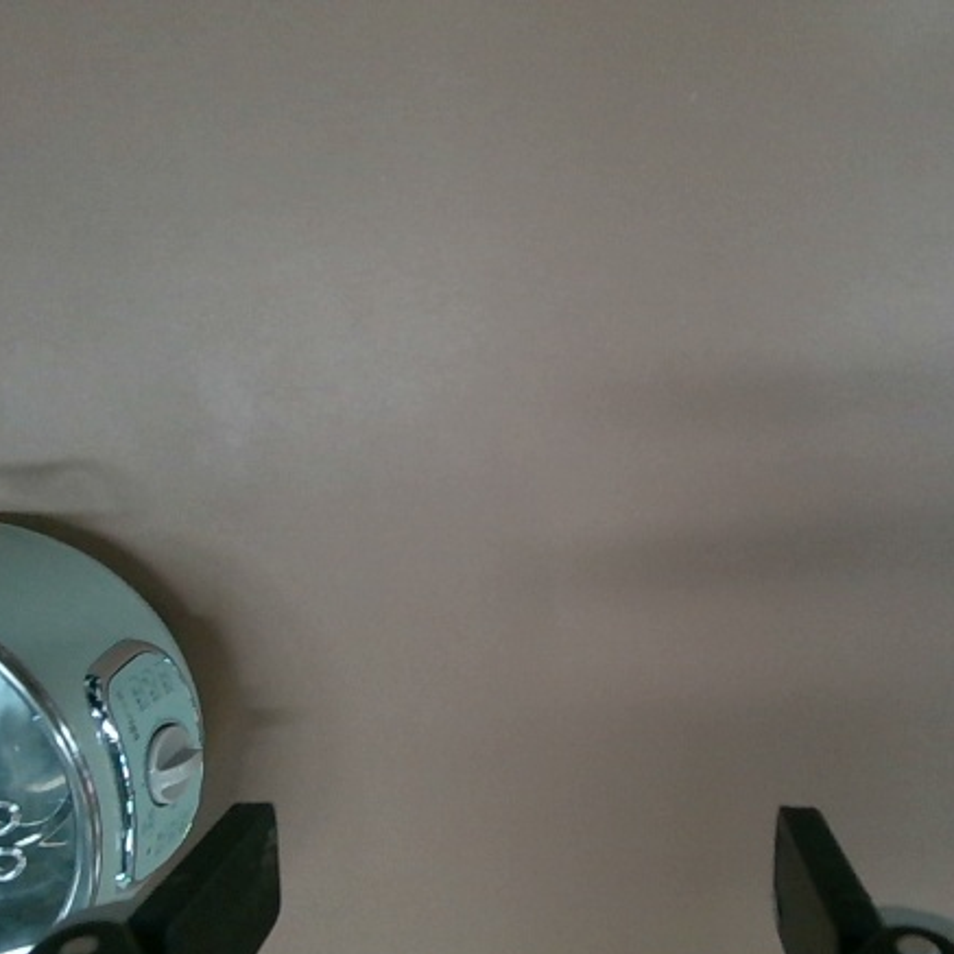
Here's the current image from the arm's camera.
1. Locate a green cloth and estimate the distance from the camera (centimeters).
This photo doesn't show any green cloth.
2. How big is the sideways gap from the hand to the cooker located at (5, 741), and which way?
Left by 29.3 centimetres
